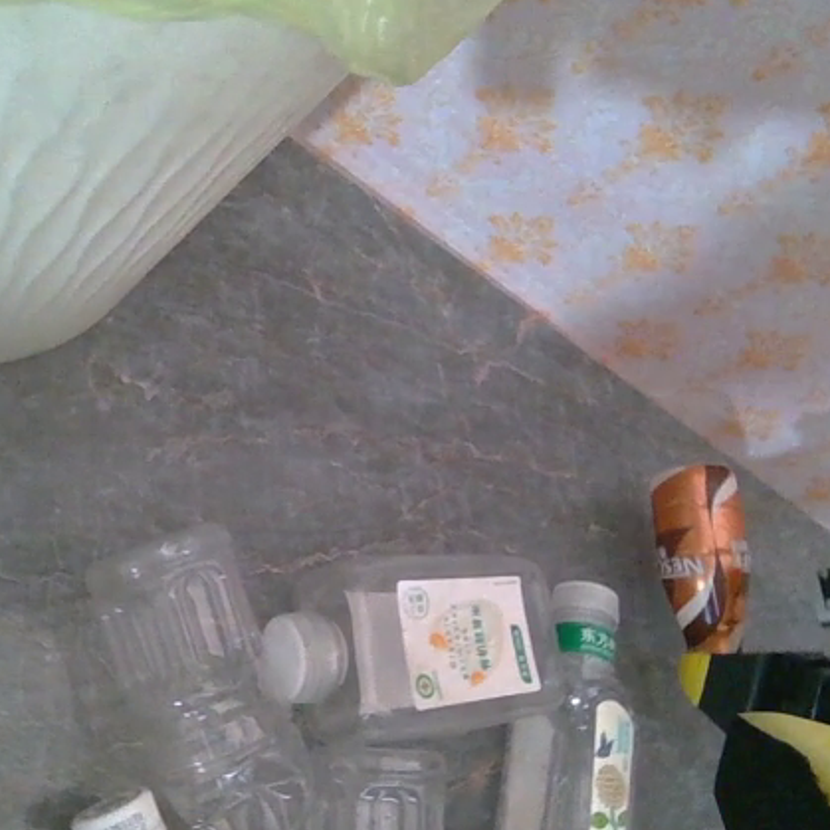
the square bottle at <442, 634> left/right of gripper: Right.
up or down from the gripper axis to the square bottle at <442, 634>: Down.
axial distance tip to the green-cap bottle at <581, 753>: 0.232m.
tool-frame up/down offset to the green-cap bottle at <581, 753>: Down: 0.239m.
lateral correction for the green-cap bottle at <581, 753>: Right: 0.130m.
